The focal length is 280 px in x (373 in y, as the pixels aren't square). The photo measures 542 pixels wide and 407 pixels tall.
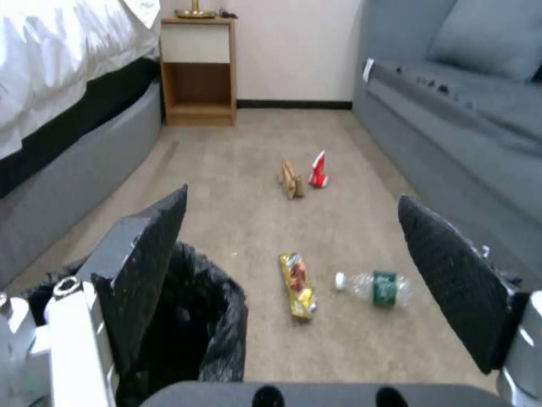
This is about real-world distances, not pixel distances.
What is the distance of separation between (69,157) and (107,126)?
0.216m

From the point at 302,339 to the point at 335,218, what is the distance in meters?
0.438

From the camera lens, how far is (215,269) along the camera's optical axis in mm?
367

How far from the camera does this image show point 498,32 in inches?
48.22

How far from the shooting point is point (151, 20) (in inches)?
46.40

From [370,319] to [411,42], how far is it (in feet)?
5.057

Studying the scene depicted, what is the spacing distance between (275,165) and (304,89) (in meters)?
0.840

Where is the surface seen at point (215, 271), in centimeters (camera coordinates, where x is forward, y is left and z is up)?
(36.5, 7.4, -6.9)

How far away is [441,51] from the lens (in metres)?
1.576

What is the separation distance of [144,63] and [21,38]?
2.787 ft

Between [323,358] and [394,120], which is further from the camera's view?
[394,120]

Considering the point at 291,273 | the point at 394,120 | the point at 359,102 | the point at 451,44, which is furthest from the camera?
the point at 359,102

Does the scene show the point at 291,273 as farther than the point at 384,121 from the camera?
No

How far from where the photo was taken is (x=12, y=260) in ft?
2.265

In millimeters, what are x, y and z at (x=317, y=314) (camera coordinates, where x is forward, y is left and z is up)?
(682, -113, -208)

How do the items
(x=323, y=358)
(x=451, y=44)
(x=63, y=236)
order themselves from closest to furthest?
(x=323, y=358)
(x=63, y=236)
(x=451, y=44)

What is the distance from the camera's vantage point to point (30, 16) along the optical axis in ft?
2.094

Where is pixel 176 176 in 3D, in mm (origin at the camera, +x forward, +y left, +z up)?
(1176, 406, 85)

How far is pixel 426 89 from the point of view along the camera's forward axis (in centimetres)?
105.6

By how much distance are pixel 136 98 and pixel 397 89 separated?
1230 millimetres

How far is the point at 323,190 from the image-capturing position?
1.140 meters

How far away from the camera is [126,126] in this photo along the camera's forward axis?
112.2 centimetres
